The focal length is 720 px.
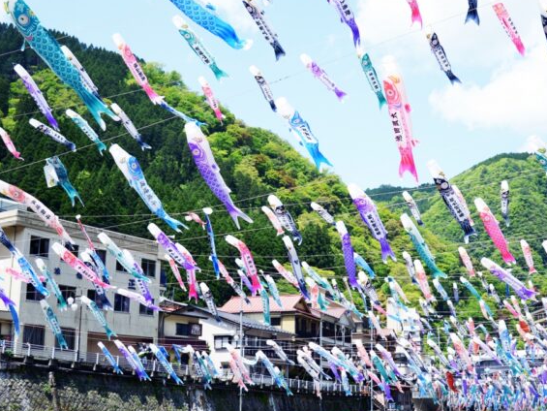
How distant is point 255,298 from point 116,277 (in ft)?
53.5

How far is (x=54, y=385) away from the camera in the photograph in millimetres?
31510

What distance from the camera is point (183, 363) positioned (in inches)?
1806

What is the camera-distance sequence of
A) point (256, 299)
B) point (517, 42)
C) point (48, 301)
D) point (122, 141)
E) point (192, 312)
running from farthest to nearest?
point (122, 141) → point (256, 299) → point (192, 312) → point (48, 301) → point (517, 42)

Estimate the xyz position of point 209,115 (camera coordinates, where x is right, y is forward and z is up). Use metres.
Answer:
(-4.97, 56.91, 7.04)

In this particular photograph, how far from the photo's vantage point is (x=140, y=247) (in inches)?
1762

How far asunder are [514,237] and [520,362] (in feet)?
83.5

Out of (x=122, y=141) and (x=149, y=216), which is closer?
(x=149, y=216)

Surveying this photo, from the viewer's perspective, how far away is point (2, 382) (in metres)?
29.6

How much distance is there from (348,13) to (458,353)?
1533 inches

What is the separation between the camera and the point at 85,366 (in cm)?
3336

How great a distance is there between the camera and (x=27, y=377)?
30680 mm

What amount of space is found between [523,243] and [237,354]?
1918 cm

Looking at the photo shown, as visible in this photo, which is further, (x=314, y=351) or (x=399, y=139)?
(x=314, y=351)

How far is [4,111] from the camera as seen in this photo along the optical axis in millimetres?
58226

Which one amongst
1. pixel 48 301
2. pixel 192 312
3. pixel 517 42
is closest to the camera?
pixel 517 42

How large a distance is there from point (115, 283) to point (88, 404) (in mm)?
10730

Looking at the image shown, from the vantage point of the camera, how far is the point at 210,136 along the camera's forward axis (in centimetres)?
6829

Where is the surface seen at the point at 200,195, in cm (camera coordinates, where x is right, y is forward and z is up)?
(-598, 6025, 84)

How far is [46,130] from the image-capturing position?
21.1 meters

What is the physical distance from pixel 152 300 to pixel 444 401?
157 feet

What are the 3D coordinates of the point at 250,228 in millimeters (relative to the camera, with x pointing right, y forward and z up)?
(-1912, 61068, -1927)

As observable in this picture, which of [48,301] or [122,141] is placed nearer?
[48,301]
